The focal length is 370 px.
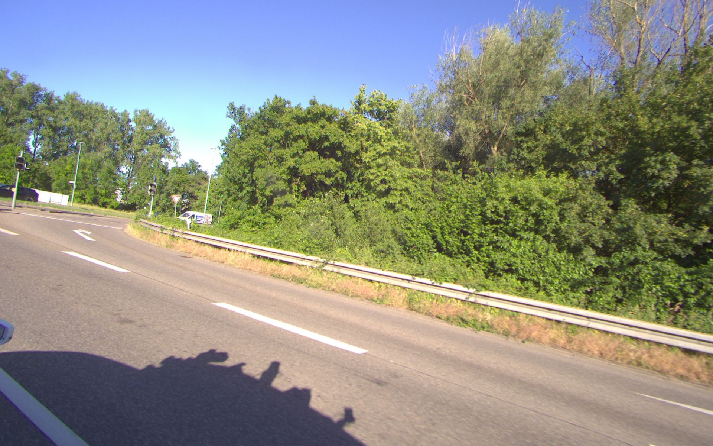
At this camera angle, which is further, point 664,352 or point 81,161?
point 81,161

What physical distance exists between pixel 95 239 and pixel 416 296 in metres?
12.6

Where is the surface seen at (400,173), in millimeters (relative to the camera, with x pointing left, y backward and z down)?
(-3023, -26303, -4095)

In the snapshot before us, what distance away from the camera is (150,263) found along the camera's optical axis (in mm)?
10080

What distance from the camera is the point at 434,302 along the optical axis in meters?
8.62

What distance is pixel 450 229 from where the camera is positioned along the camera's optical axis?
12.4 meters

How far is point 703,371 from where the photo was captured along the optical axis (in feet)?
19.8

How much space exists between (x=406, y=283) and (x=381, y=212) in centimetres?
1750

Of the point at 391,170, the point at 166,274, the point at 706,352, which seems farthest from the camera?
the point at 391,170

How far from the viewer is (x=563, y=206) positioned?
11.0 m

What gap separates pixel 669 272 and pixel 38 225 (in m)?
22.6

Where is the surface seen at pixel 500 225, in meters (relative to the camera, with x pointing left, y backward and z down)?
(-4.65, -11.99, -0.24)

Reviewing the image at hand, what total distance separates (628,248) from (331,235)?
12.3m

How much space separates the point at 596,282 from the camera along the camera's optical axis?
10392mm

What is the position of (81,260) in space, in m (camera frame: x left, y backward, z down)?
(6.54, -8.67, 0.63)

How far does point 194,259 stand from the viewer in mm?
12757

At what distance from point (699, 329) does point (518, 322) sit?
3.39m

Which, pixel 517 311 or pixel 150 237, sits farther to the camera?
pixel 150 237

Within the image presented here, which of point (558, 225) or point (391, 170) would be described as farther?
point (391, 170)

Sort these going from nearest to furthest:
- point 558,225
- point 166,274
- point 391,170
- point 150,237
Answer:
point 166,274
point 558,225
point 150,237
point 391,170

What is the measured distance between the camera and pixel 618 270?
10.4 metres

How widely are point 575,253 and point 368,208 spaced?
1578 centimetres

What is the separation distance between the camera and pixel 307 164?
23.4m
